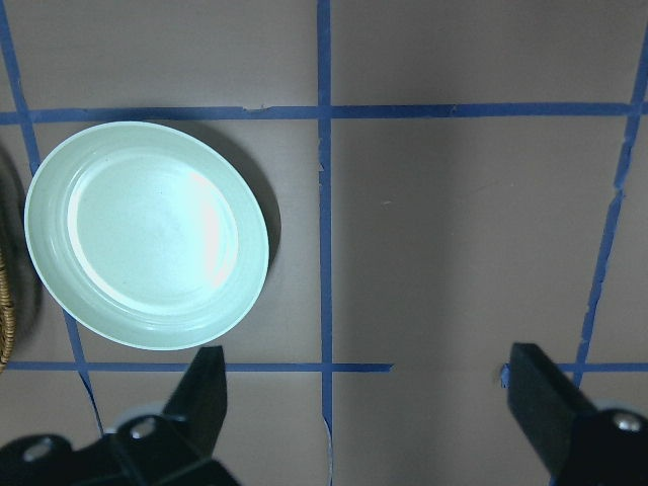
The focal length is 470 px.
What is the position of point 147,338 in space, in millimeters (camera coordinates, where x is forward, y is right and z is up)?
(419, -163, -86)

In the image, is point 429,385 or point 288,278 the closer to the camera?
point 288,278

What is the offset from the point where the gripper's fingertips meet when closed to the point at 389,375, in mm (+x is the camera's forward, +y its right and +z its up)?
(293, 43, -89)

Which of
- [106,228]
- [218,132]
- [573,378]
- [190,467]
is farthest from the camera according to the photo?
[573,378]

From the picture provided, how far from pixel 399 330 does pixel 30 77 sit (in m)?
0.37

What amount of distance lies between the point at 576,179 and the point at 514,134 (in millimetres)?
65

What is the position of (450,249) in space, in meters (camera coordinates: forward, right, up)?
(0.404, 0.101, -0.007)

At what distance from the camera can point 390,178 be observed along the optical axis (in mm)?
383

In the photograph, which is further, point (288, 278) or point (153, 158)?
point (288, 278)

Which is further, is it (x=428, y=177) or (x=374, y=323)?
(x=374, y=323)

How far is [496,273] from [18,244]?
1.372ft

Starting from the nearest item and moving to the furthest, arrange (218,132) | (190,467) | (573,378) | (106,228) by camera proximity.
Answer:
1. (190,467)
2. (218,132)
3. (106,228)
4. (573,378)

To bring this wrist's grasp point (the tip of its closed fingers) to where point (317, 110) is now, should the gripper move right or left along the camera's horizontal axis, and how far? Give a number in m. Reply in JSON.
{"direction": "left", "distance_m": 0.023}

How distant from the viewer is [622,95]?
35.6cm

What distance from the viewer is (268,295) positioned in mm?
423

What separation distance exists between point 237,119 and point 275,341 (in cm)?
20.2

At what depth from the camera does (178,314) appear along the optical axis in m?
0.42

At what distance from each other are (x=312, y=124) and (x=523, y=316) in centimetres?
25.3

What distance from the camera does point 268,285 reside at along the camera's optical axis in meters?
0.42

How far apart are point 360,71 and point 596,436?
0.31 meters

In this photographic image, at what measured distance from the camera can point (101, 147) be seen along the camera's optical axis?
365 millimetres

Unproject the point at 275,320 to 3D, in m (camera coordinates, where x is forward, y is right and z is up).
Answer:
(0.433, -0.051, -0.072)

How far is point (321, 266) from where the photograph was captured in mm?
412

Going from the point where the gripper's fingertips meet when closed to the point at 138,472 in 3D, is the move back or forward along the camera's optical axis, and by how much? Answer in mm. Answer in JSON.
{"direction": "back", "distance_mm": 74}

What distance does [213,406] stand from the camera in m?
0.13

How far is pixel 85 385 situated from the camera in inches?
18.41

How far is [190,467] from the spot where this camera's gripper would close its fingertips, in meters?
0.09
